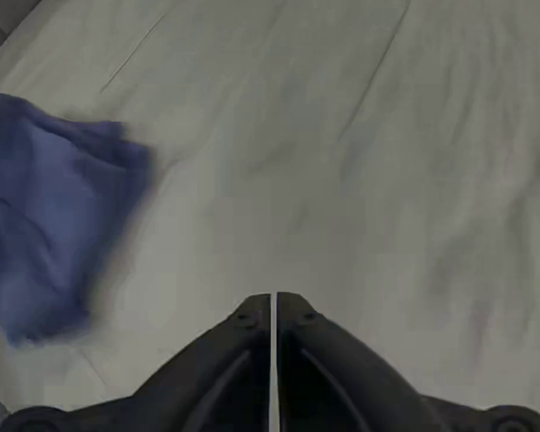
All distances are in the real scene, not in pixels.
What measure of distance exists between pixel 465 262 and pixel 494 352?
54 millimetres

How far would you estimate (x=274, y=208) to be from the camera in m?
0.21

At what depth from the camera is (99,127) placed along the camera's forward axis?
0.27 m

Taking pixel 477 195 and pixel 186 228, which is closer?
pixel 477 195

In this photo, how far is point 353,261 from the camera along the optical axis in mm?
189

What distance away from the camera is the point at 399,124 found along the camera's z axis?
0.21 metres

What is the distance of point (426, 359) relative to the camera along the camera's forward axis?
0.519 ft

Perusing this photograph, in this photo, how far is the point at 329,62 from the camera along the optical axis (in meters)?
0.25

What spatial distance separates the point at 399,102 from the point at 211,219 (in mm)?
156

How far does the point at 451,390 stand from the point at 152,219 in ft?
0.72

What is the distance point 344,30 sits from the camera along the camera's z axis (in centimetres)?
25.9

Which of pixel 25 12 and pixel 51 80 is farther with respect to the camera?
pixel 25 12

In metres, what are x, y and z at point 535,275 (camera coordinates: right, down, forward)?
(0.152, 0.041, 0.154)

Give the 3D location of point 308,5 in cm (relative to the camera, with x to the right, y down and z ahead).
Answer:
(3.9, -20.6, 28.5)

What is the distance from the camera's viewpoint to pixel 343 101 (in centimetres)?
23.2

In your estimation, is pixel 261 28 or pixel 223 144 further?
pixel 261 28

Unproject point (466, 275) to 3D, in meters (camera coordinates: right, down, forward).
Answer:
(0.109, 0.037, 0.168)

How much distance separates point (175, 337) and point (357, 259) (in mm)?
120

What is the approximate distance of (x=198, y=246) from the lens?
0.22 metres

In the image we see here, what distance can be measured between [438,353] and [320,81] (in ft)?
0.67

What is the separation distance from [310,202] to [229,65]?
0.16 metres

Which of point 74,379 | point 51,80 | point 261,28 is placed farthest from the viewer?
point 51,80

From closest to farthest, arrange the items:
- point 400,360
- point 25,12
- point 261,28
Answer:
point 400,360 < point 261,28 < point 25,12
